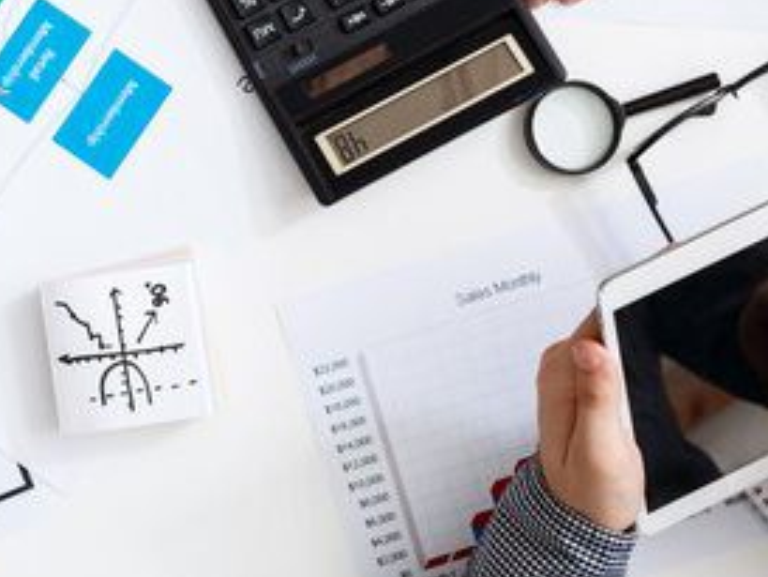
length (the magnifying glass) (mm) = 115
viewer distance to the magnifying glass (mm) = 1176
